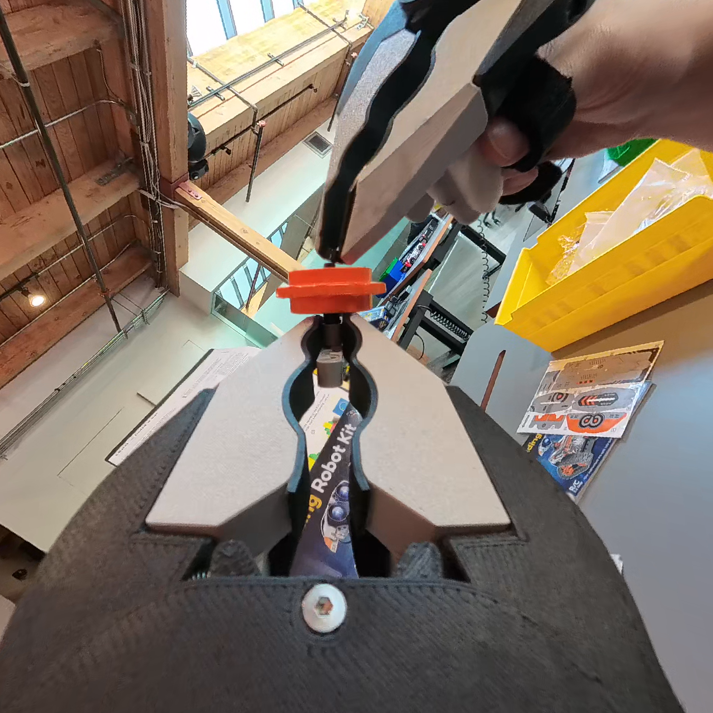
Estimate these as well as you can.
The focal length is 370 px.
farthest of the grey connector block at pixel (330, 368) and the printed kit box at pixel (563, 462) = The printed kit box.
more distant: pixel (452, 72) or the grey table at pixel (682, 530) = The grey table at pixel (682, 530).
closest between the orange toothed wheel at pixel (330, 289) and the sticker sheet at pixel (587, 391) = The orange toothed wheel.
camera range to pixel (295, 466) = 7.4 cm.
pixel (19, 168) camera depth = 248.2 cm.
